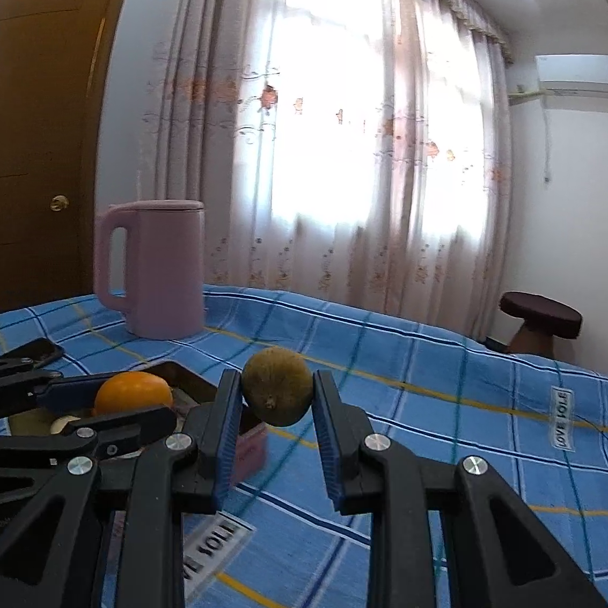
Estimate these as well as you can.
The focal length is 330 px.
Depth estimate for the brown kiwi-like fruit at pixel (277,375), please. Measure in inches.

4.3 inches or so.

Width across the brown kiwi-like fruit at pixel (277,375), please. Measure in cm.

Approximately 2.4 centimeters.

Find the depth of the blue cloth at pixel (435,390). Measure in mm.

The camera is 371 millimeters from the blue cloth at pixel (435,390).

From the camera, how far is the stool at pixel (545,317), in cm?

Depth: 139.9 centimeters.

